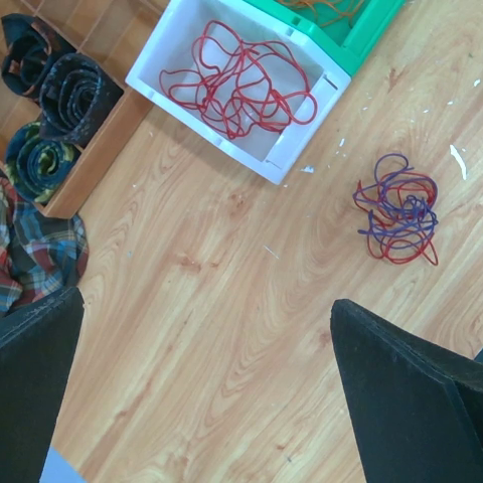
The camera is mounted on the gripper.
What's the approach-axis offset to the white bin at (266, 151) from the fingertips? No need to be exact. Close to 11in.
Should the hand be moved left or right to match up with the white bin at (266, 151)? Right, I think.
